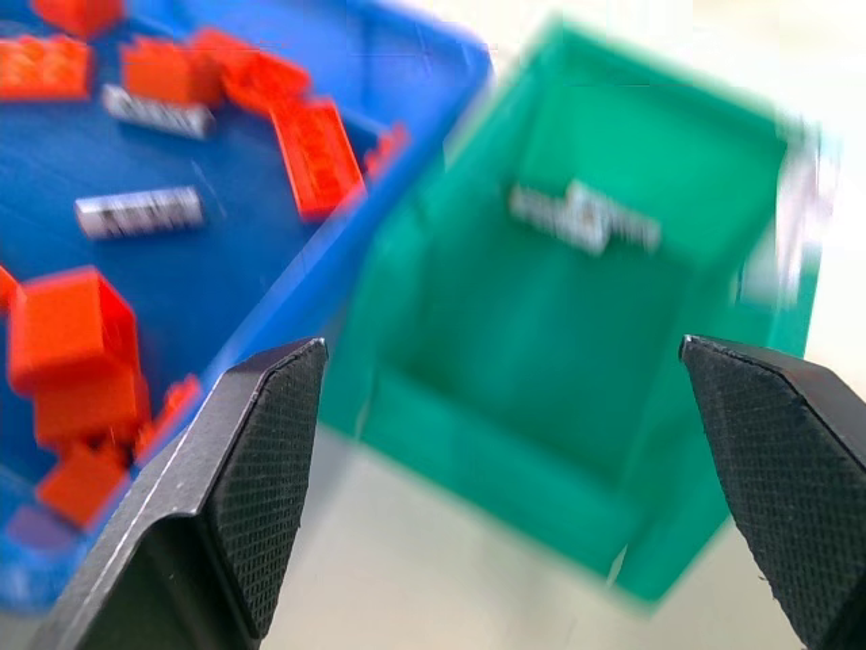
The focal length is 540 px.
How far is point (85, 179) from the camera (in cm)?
22.2
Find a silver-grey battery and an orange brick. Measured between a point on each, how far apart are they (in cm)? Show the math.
Silver-grey battery: pixel (164, 210), depth ≈ 20.8 cm
Orange brick: pixel (164, 71), depth ≈ 22.8 cm
Gap across the image ≈ 6.6 cm
Depth gap = 22.8 - 20.8 = 2.0 cm
Straight-line distance = √(gap across the image² + depth gap²) = √(6.6² + 2.0²) = 6.9 cm
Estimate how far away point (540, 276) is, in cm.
23.6
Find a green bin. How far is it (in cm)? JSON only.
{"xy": [506, 362], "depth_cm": 21.1}
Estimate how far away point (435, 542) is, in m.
0.171
